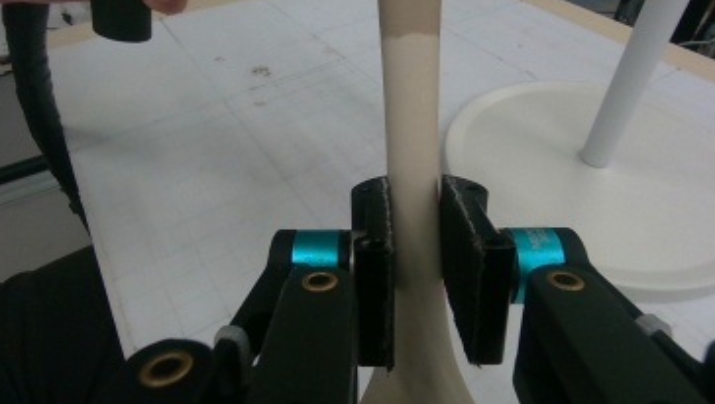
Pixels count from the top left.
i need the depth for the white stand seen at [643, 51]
22.6 centimetres
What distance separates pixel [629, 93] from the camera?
24.3 centimetres
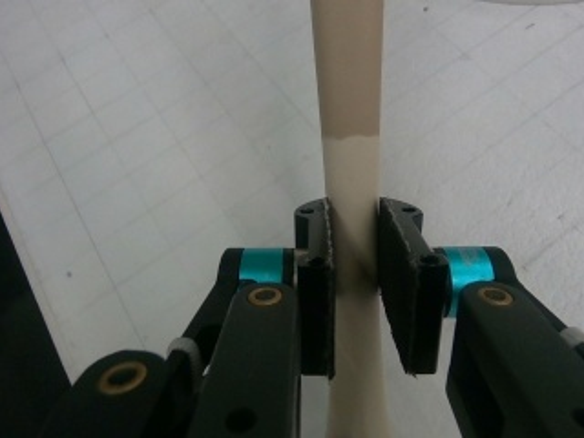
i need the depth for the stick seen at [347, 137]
9.1 centimetres
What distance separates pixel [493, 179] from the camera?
14.0 centimetres
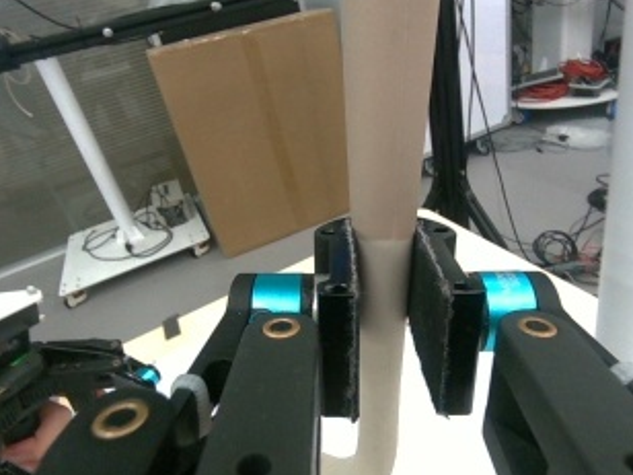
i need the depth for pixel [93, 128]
234.4 centimetres
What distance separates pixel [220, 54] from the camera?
174.6 centimetres
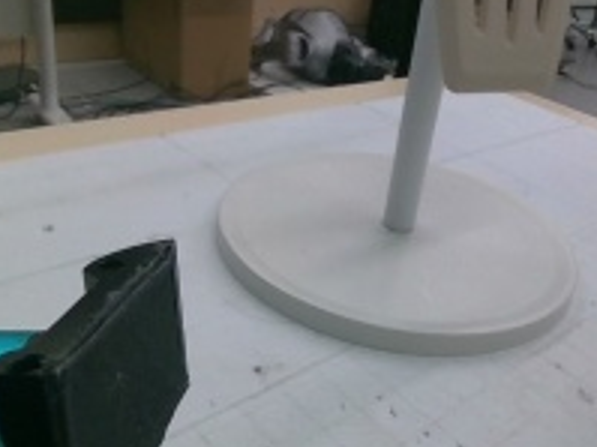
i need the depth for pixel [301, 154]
48.6 centimetres
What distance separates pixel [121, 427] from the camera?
8.3 centimetres
